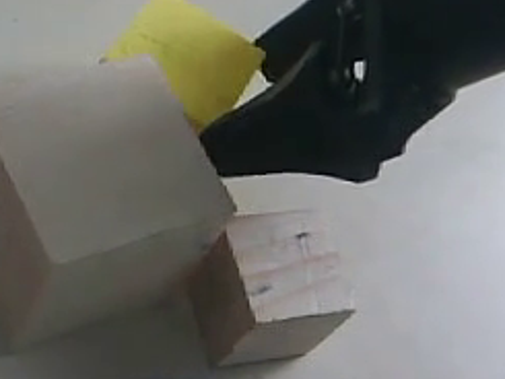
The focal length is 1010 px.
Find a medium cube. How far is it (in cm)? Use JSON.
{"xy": [277, 281], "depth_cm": 41.6}
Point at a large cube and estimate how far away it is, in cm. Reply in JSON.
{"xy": [85, 182], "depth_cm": 37.2}
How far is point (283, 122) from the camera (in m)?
0.396
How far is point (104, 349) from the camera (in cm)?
42.7
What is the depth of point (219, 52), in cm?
45.2
